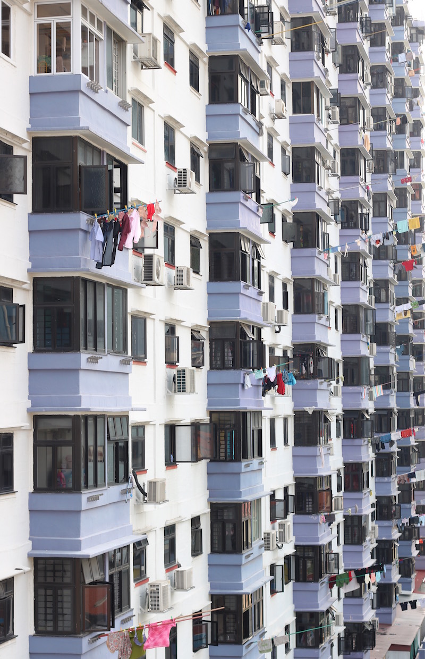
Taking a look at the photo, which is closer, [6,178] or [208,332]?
[6,178]

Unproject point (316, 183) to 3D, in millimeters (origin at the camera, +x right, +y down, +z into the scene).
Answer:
(3738, -5222, 38406)

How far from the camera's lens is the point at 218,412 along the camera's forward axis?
2766 cm

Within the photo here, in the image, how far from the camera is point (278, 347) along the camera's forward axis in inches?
1396

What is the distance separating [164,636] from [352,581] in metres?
26.0

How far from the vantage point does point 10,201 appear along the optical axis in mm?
17141

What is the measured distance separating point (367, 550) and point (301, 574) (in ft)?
38.8

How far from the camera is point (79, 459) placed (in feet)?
57.9

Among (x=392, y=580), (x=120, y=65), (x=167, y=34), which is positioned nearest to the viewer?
(x=120, y=65)

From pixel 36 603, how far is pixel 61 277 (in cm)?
537

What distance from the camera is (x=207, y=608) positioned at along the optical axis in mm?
26484

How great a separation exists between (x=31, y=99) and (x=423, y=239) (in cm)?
6269

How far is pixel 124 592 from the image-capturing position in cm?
2014

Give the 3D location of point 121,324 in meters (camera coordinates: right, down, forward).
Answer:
(-1.67, -0.09, 19.73)

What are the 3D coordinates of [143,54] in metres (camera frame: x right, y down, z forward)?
(-1.45, -5.77, 22.50)

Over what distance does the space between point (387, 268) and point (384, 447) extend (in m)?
9.52

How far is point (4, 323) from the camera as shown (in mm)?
16500

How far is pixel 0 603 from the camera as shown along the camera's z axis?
16562 mm

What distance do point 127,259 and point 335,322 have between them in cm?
2624

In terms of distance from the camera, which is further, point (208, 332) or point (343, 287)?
point (343, 287)

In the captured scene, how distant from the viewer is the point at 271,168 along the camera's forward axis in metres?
34.8

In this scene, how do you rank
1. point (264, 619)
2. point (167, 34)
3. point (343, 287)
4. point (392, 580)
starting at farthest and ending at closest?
1. point (392, 580)
2. point (343, 287)
3. point (264, 619)
4. point (167, 34)

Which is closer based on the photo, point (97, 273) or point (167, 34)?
point (97, 273)
